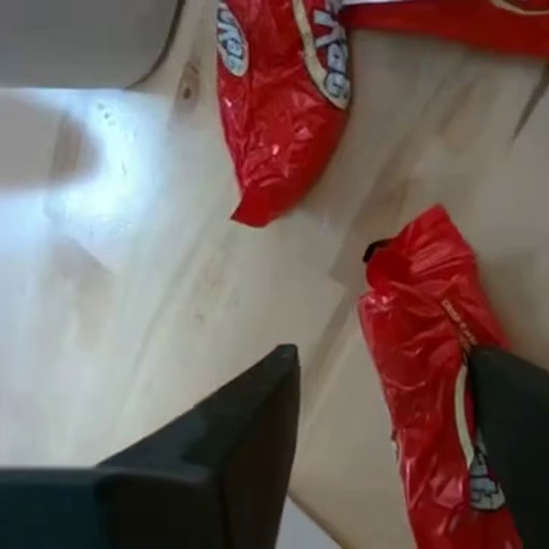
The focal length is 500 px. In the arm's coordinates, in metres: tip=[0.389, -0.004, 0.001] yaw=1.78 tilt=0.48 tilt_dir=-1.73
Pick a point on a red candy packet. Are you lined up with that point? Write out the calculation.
Red candy packet: pixel (439, 388)
Going straight down, the gripper lands at: (390, 365)
Offset right in the image ≈ 0.012 m
Offset up in the image ≈ -0.002 m
Image right, in the arm's axes = (cos(yaw), sin(yaw)) = (cos(1.78), sin(1.78)) = (-0.208, 0.978)
Image up, in the arm's axes = (-sin(yaw), cos(yaw)) = (-0.978, -0.208)
Move = offset right * image right + offset up * image up = 0.012 * (-0.208, 0.978) + (-0.002) * (-0.978, -0.208) = (-0.001, 0.012) m
Target = tip + move = (0.389, -0.004) + (-0.001, 0.012) = (0.388, 0.008) m
Distance to move = sqrt((-0.001)^2 + 0.012^2) = 0.012 m
Lined up (within 0.02 m)? 0.012 < 0.02, so yes
